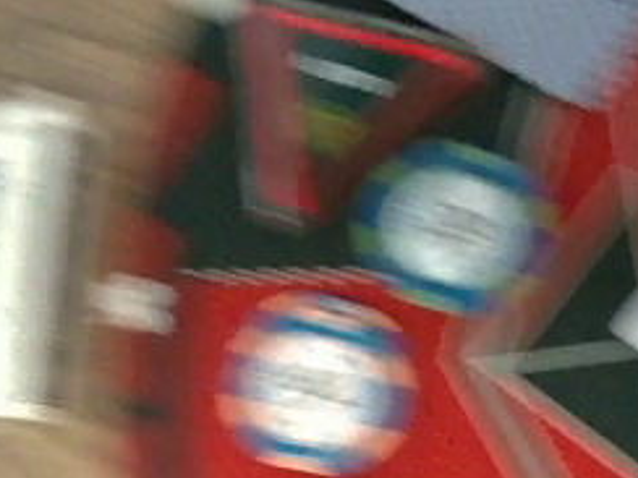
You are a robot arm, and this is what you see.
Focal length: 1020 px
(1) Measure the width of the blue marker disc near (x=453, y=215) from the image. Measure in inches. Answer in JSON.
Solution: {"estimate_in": 1.7}
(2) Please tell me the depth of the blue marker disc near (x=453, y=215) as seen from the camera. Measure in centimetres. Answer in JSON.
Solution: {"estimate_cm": 23.9}
